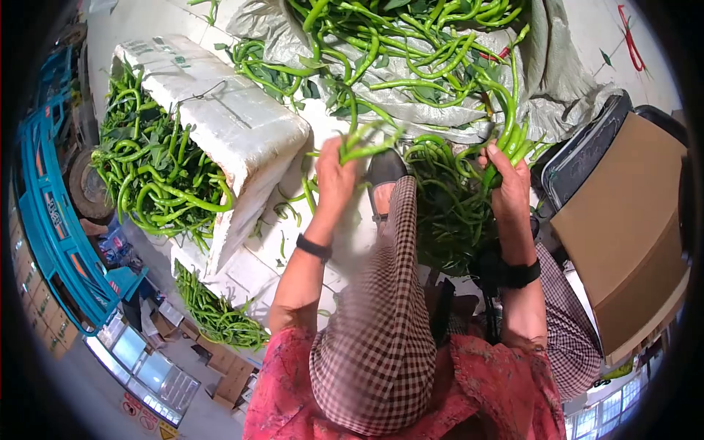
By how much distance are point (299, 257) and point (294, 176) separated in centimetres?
25.8

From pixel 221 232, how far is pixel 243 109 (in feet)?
0.76

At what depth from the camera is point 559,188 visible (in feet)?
0.99

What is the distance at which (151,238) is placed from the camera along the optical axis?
4.186 feet

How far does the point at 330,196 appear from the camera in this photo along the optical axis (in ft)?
1.22

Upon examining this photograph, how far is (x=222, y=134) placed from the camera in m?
0.28

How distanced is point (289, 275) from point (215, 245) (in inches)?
7.66

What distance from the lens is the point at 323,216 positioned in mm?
374

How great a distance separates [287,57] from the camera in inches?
14.39

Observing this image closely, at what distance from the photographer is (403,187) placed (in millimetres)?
320

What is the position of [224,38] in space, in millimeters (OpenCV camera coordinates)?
(-332, -436, 386)

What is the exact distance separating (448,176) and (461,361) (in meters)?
0.37

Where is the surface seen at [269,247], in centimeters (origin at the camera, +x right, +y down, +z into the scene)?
(-29.5, 14.0, 74.3)

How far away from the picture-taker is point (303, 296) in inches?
13.75

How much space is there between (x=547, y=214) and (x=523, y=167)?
1.053 feet

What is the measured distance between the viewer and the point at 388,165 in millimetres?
444

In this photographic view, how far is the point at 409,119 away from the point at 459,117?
0.10 metres

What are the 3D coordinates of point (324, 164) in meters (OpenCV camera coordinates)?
(-0.049, -0.071, 0.366)
